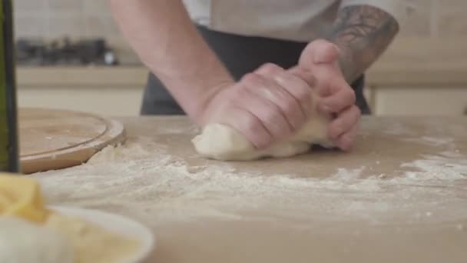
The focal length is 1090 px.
Could you check if the black apron is closer to the camera than 2 feet? (Y/N)
N.

Can you tell how far the round wooden cutting board is from the camera?
4.8 feet.

Check whether the distance from the camera to the surface at <131, 12> is below 10 feet. (Y/N)
Y.

How far is the surface at <358, 2> from the black apron located at <237, 66>?
0.8 feet.

Compute the depth of the surface at <69, 149> in camera coordinates.
4.6 feet.

